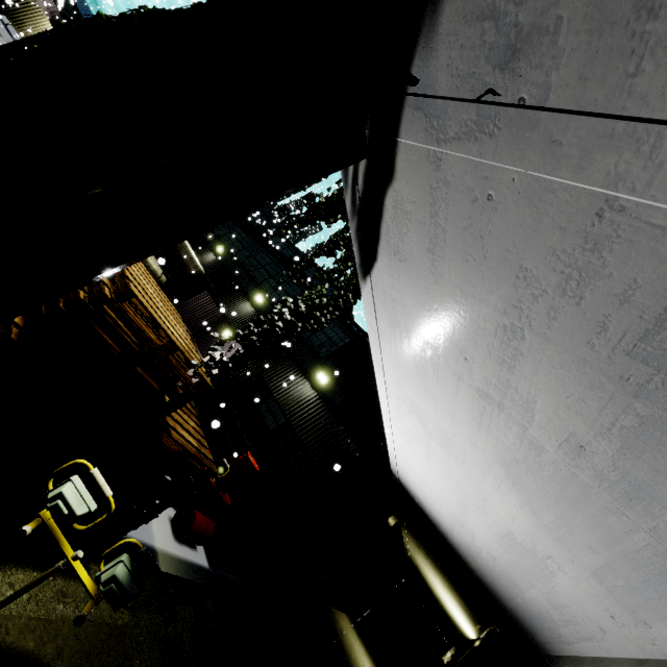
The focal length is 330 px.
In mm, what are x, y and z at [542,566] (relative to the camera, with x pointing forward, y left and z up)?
(3869, -2424, -2702)

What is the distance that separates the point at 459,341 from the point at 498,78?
6.30 feet

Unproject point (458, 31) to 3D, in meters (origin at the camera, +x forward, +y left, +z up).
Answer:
(1.62, -0.61, 1.47)

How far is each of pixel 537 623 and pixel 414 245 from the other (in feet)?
20.0

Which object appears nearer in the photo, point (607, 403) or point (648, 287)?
point (648, 287)

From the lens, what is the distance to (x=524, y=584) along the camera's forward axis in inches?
183

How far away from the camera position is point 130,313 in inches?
144

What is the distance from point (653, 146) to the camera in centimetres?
123

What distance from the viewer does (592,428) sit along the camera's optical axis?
7.14 ft

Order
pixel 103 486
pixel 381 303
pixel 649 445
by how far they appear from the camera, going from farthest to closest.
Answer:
pixel 381 303 → pixel 103 486 → pixel 649 445

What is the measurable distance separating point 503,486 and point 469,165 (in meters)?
3.34

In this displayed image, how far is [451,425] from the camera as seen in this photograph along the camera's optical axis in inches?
158

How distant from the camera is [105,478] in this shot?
4.81 metres

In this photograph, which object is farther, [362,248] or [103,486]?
[362,248]

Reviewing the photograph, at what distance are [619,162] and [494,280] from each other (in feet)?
3.16

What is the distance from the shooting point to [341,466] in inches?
383

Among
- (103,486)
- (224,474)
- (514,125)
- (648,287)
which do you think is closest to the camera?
(648,287)

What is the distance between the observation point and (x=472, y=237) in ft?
7.26

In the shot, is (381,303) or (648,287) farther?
(381,303)

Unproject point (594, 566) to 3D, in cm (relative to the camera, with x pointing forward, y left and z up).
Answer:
(296, -232, -207)

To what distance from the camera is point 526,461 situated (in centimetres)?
303

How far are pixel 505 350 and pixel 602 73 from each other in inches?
66.7

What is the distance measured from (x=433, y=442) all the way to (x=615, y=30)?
180 inches
